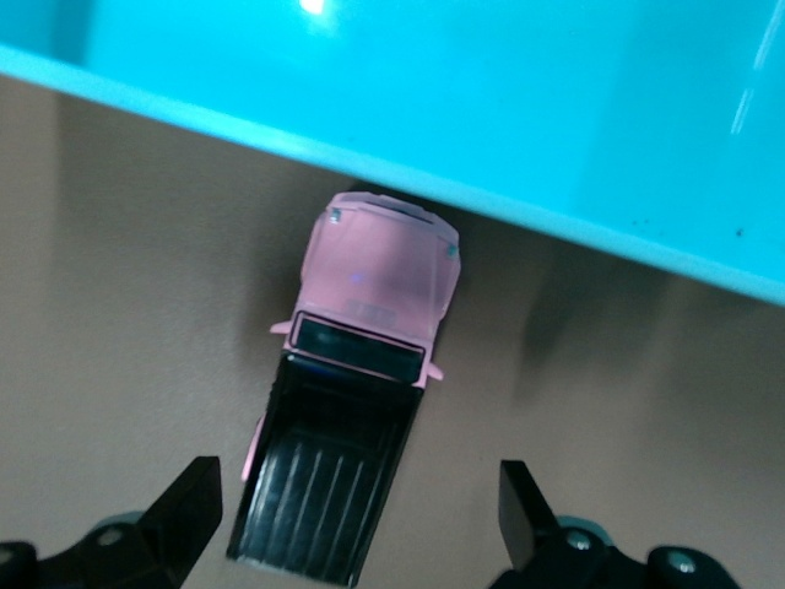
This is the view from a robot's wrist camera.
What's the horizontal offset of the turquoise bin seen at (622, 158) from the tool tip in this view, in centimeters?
Right by 9.0 cm
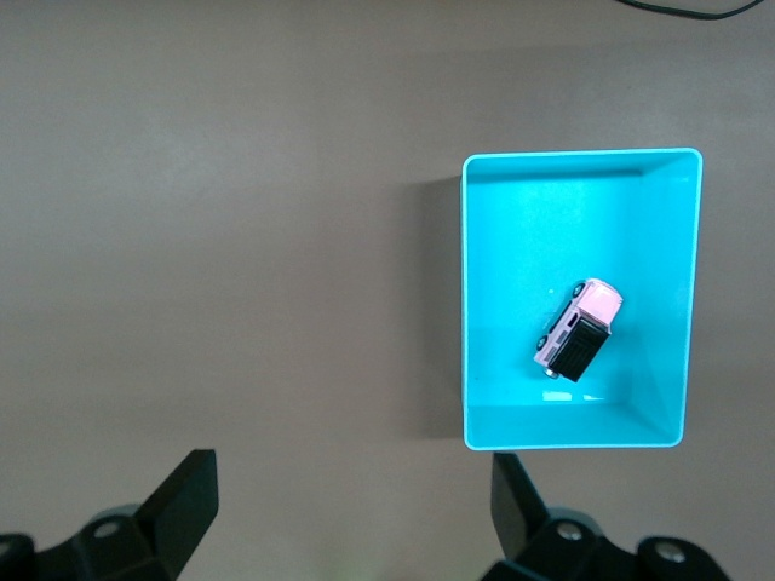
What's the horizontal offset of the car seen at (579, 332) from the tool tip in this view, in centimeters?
Right by 21.9 cm
